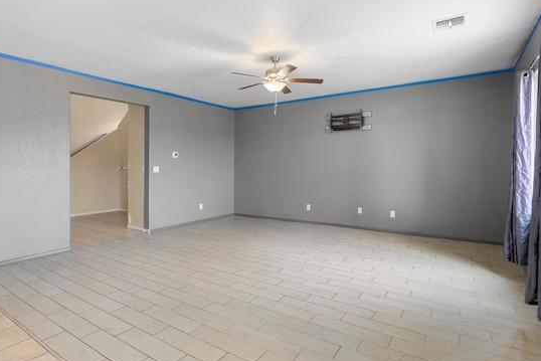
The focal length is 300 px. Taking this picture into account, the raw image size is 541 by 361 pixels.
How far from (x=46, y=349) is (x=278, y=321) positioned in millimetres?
1591

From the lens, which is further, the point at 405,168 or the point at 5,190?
the point at 405,168

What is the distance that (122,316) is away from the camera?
250 cm

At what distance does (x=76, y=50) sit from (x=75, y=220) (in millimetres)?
4388

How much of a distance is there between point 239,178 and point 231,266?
3738 mm

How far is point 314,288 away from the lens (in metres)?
3.06

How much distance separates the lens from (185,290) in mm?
3019

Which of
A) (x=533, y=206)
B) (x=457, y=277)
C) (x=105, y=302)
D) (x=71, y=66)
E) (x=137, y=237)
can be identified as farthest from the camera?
(x=137, y=237)

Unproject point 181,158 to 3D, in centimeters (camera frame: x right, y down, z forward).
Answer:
(-178, -45, 605)

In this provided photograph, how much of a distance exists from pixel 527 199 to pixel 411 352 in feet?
7.05

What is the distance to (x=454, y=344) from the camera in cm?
210

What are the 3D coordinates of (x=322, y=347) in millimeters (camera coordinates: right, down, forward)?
(353, 1127, 2072)

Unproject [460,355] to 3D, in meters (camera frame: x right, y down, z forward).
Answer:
(1.23, 1.13, 1.97)

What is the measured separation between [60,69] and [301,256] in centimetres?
421

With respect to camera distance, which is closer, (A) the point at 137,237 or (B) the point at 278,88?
(B) the point at 278,88

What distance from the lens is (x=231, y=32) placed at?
3032mm

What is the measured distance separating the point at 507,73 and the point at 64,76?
6.43m

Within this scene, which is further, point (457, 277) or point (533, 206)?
point (457, 277)

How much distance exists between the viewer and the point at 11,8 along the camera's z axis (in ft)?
8.51

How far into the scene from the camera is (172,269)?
3.59m

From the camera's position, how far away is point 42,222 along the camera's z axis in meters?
4.15

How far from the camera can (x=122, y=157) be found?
799 cm

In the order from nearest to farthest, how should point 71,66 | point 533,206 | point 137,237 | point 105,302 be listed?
point 533,206
point 105,302
point 71,66
point 137,237
